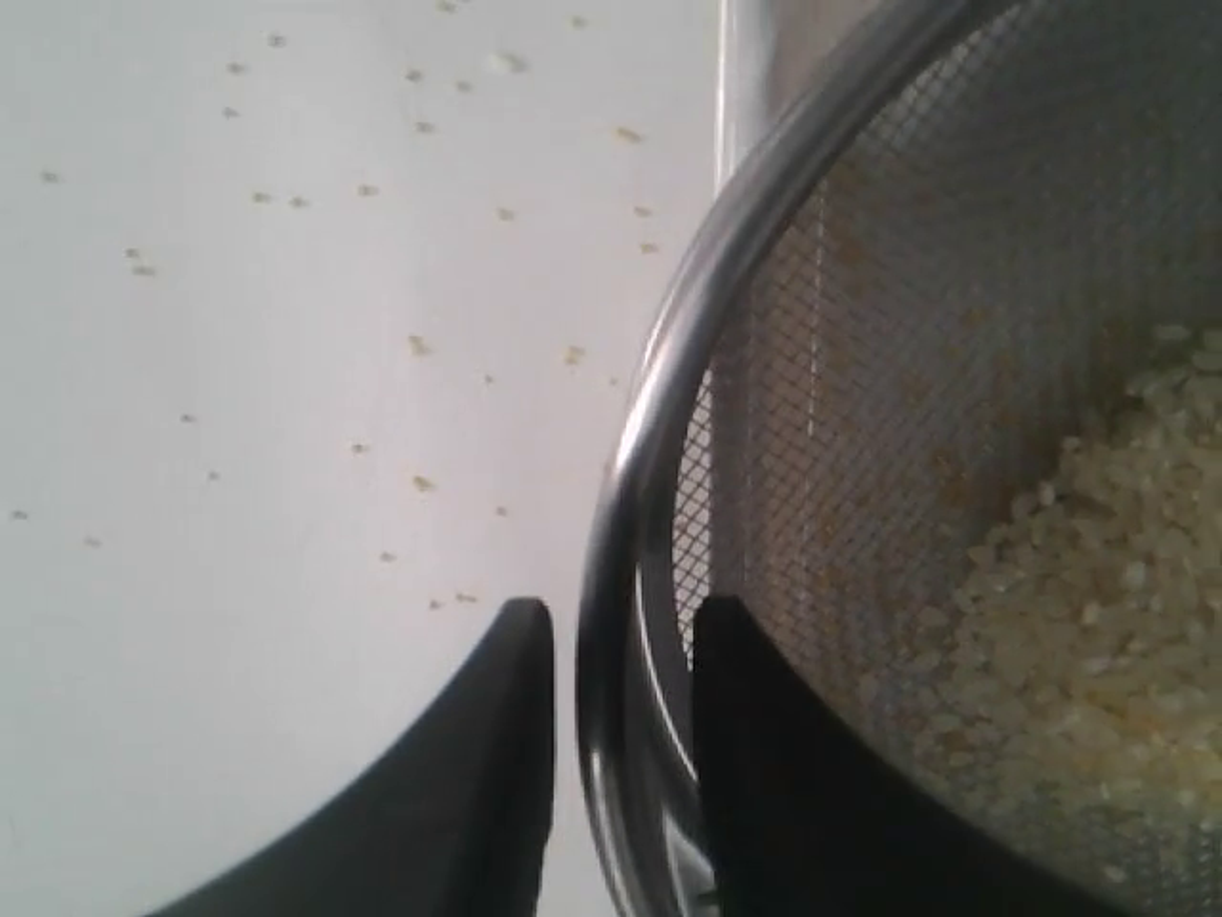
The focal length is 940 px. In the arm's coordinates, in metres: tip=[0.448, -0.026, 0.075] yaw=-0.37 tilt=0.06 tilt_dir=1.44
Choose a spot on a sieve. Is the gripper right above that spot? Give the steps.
Sieve: at (944, 258)
Going straight down, the gripper lands at: (620, 666)
Gap right in the image ≈ 0.051 m
Gap up in the image ≈ 0.045 m
Image right, in the arm's axes = (cos(yaw), sin(yaw)) = (cos(-0.37), sin(-0.37)) = (0.932, -0.362)
Image up, in the arm's axes = (-sin(yaw), cos(yaw)) = (0.362, 0.932)
Move = gap right × image right + gap up × image up = 0.051 × (0.932, -0.362) + 0.045 × (0.362, 0.932) = (0.064, 0.023) m
Target = tip + move = (0.448, -0.026) + (0.064, 0.023) = (0.512, -0.003) m
Length of the move = √(0.064² + 0.023²) = 0.068 m
Lined up (within 0.02 m)? 0.068 ≥ 0.02, so no
